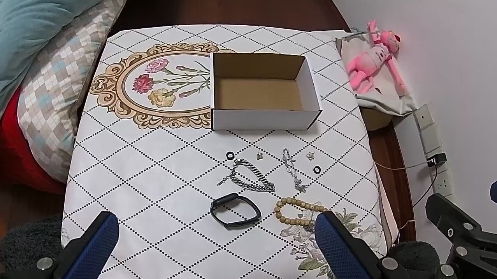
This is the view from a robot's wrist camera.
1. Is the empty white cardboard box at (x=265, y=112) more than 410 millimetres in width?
No
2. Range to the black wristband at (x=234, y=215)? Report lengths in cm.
Relative to the camera, the black wristband at (x=234, y=215) sits at a depth of 35.8 centimetres.
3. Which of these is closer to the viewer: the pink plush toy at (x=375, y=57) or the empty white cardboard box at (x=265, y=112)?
Depth-wise, of the pink plush toy at (x=375, y=57) and the empty white cardboard box at (x=265, y=112), the nearer is the empty white cardboard box.
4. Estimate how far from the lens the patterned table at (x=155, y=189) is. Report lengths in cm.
The depth of the patterned table at (x=155, y=189) is 37.1 centimetres.
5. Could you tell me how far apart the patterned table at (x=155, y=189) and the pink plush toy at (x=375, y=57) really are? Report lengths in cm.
The patterned table at (x=155, y=189) and the pink plush toy at (x=375, y=57) are 91.6 centimetres apart.
